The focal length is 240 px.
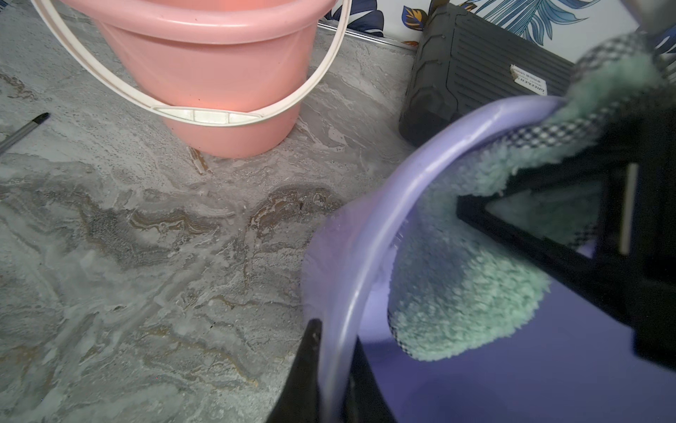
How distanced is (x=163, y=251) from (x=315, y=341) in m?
0.234

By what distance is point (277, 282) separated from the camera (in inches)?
9.96

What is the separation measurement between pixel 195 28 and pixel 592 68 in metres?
0.172

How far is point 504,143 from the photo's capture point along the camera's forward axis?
3.33 inches

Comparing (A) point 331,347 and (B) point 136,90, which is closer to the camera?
(A) point 331,347

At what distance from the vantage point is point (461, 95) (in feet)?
1.048

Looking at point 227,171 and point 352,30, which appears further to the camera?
point 352,30

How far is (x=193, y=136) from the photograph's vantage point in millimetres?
236

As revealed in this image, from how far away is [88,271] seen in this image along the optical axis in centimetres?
22.9

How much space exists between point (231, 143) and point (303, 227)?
0.116 metres

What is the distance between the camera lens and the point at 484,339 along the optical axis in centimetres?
12.6

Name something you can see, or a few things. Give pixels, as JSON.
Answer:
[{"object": "pale green cloth", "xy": [465, 293]}]

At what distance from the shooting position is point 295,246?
0.891 feet

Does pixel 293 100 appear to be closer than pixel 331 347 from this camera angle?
No

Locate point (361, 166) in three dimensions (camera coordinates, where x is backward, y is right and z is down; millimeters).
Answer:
(-332, 39, -45)

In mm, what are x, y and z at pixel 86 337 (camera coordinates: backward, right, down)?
(-209, -218, 114)

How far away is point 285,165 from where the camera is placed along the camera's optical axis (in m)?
0.308

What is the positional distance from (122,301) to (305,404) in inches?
10.05
